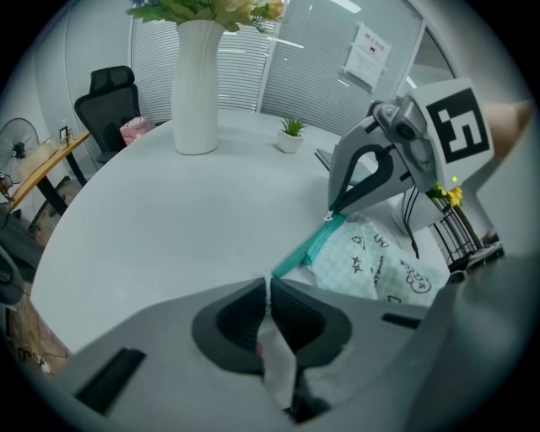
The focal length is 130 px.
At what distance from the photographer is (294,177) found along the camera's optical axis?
229mm

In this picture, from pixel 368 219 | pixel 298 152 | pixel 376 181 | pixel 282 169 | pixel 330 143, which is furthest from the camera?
pixel 330 143

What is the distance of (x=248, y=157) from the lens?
9.62 inches

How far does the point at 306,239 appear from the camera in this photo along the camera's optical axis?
0.148m

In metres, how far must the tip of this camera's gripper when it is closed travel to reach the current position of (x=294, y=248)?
0.037

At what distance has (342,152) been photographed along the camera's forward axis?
118mm

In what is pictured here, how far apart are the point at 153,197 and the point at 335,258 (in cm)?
23.2

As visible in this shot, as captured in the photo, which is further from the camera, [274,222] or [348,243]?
[274,222]

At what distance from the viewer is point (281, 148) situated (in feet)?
0.956

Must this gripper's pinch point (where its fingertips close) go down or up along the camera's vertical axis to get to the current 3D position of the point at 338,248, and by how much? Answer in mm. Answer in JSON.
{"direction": "up", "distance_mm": 20}

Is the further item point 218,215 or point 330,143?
point 330,143

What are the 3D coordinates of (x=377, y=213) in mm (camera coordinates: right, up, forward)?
(231, 6, 224)

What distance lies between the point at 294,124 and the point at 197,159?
8.86 inches

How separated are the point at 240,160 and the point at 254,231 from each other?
157mm

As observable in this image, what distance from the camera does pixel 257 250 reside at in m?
0.127

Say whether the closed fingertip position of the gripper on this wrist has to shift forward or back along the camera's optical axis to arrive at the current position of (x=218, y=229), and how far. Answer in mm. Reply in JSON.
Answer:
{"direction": "forward", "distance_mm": 23}

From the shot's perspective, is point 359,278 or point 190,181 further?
point 190,181

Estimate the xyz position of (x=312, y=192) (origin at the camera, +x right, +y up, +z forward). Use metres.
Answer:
(0.075, 0.039, 0.211)

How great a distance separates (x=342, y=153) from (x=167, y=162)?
277 mm

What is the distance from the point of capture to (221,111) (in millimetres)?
524

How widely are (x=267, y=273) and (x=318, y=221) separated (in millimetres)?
101

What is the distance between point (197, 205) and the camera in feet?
0.478

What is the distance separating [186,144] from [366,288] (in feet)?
1.091

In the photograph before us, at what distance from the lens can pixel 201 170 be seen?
7.50 inches

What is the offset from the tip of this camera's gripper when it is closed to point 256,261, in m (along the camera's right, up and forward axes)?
(-0.021, 0.008, 0.009)

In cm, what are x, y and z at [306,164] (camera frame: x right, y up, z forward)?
(8.8, 12.2, 28.2)

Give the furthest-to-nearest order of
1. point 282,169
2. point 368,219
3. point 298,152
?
point 298,152 → point 282,169 → point 368,219
